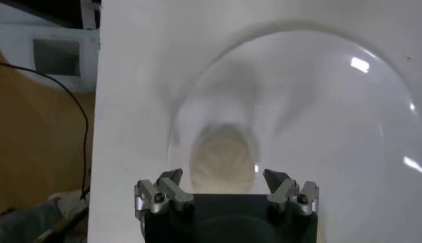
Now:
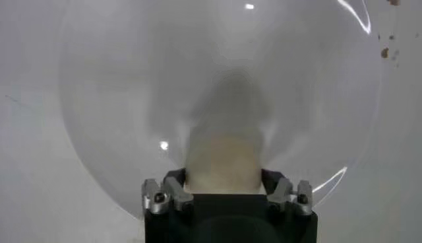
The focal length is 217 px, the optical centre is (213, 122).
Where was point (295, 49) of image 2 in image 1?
[351, 132]
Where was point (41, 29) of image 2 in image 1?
[149, 115]
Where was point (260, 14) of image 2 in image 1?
[323, 105]
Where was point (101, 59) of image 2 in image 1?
[196, 140]
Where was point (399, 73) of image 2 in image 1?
out of view
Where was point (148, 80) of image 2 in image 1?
[230, 156]
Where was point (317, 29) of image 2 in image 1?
[371, 116]
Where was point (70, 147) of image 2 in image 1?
hidden
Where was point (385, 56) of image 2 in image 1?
out of view
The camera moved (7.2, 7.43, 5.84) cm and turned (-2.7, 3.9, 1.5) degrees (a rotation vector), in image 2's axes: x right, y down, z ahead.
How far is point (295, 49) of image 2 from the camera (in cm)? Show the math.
Match in image 1: (351, 132)
Lens distortion: small
Corrected for the turn = (351, 132) rotated by (2.7, -3.9, -1.5) degrees = (331, 118)
Shift in y = 118 - 49 = 69 px
Pixels from centre = 118 - 122 = -4 px
Depth = (focal length * move down - pixels from centre * move ahead) / shift = (217 * 7.43 - (-4) * 5.84) / 69 = (1612.31 - (-23.36)) / 69 = 1635.67 / 69 = 23.7 cm
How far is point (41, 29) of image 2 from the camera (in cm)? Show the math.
Match in image 1: (149, 115)
Lens distortion: small
Corrected for the turn = (149, 115) rotated by (2.7, -3.9, -1.5) degrees = (132, 106)
Shift in x = 132 - 41 = 91 px
Pixels from centre = 132 - 213 = -81 px
Depth = (focal length * move right - pixels from centre * move ahead) / shift = (217 * 7.2 - (-81) * 5.84) / 91 = (1562.4 - (-473.04)) / 91 = 2035.44 / 91 = 22.4 cm
